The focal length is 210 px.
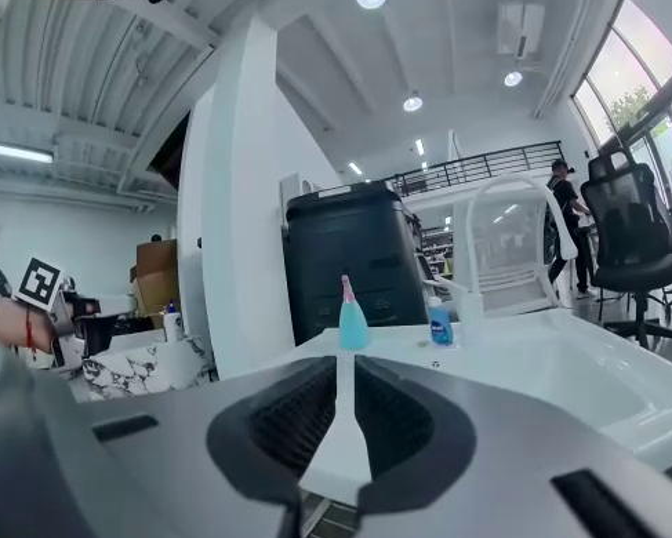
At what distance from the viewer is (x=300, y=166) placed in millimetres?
2684

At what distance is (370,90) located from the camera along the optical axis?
13.112 ft

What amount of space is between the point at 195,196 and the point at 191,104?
3.061ft

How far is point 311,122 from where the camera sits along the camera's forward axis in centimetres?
493.8

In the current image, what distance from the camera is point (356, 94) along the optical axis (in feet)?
13.562

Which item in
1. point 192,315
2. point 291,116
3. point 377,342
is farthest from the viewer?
point 291,116

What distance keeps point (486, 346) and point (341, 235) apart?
2.003 feet

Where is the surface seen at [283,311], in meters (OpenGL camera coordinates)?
(-0.203, -0.163, -0.791)

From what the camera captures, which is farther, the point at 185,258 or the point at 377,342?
the point at 185,258

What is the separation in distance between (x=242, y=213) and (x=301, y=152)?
2577 mm

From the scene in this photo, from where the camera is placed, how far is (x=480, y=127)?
12.723 feet

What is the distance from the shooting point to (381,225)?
31.00 inches

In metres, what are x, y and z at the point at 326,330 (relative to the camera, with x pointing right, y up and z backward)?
(-0.033, -0.207, -0.689)

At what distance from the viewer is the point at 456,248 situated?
2.369 feet

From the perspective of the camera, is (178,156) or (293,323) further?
(178,156)

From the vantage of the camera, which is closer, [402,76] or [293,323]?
[293,323]

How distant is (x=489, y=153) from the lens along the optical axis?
386.7cm

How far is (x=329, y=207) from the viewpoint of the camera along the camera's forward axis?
2.712 feet

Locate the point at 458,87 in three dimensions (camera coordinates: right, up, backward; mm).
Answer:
(2955, 4390, -3530)

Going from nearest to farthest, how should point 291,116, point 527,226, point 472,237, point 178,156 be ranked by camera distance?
point 472,237 → point 527,226 → point 178,156 → point 291,116

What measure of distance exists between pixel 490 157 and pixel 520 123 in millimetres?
1343

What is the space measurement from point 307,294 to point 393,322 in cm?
36.0

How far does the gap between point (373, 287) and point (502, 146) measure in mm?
5886
